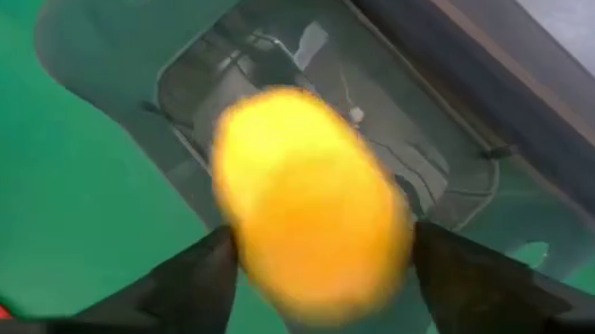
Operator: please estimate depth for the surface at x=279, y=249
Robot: The surface at x=279, y=249 sits about 3.9 inches away.
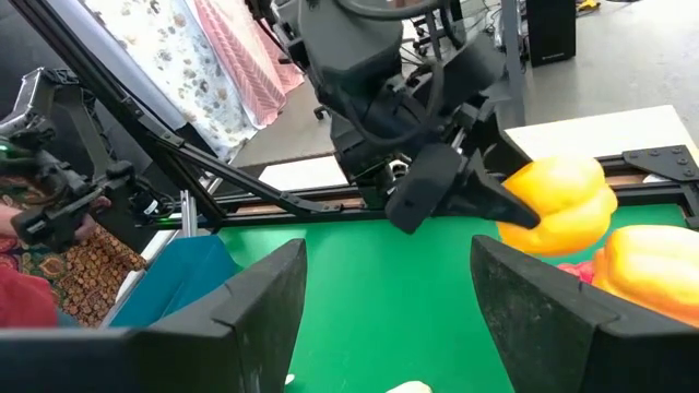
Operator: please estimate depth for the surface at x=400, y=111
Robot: The surface at x=400, y=111 sits about 10.3 inches away.
